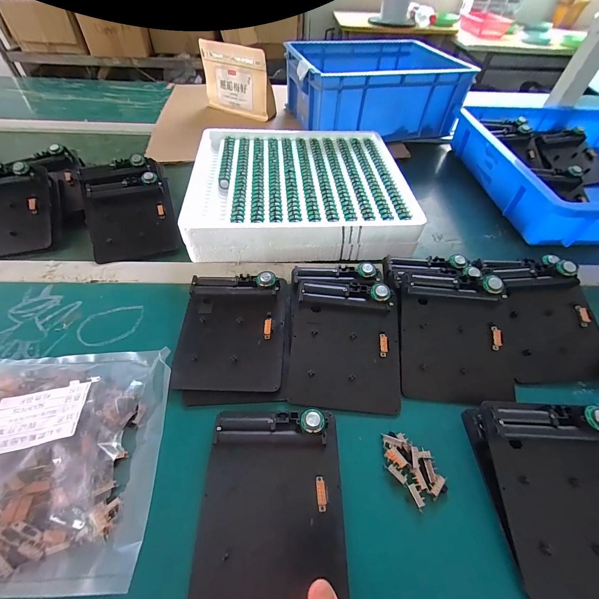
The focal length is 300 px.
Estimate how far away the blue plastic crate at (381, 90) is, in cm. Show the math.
Endpoints: (285, 69), (478, 69)
Actual size ≈ 42.7 cm
Size in the image = 478 - 285 = 193 px
Depth = focal length × actual size / size in the image = 300 × 42.7 / 193 = 66.4 cm
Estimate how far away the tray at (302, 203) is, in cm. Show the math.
Endpoints: (177, 221), (426, 221)
Actual size ≈ 40.4 cm
Size in the image = 426 - 177 = 249 px
Depth = focal length × actual size / size in the image = 300 × 40.4 / 249 = 48.7 cm
